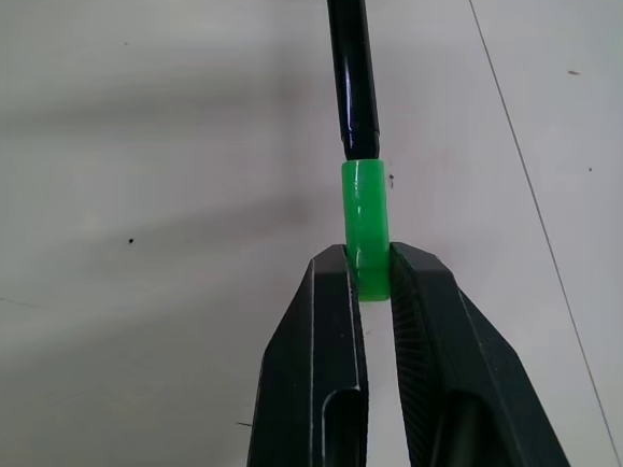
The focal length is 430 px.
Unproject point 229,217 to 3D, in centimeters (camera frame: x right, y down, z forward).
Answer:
(-3.3, -0.6, 16.9)

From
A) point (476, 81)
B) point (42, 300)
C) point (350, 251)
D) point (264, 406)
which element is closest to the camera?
point (264, 406)

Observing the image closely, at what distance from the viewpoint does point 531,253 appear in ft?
0.778

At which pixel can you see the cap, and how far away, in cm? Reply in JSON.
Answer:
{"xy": [366, 226], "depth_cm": 9.7}

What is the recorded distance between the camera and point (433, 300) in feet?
0.236

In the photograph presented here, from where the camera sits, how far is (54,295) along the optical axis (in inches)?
5.50

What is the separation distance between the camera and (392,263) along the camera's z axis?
0.307 feet

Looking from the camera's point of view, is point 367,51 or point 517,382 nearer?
point 517,382

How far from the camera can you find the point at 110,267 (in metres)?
0.149

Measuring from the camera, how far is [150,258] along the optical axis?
0.512ft

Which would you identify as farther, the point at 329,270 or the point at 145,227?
the point at 145,227

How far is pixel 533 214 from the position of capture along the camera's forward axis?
24.4cm

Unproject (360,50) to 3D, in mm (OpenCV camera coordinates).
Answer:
(12, -43, 100)

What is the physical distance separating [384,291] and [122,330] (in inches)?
3.92

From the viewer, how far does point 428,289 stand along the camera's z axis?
0.242ft

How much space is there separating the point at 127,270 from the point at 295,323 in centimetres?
10.4

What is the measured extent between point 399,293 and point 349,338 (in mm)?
22
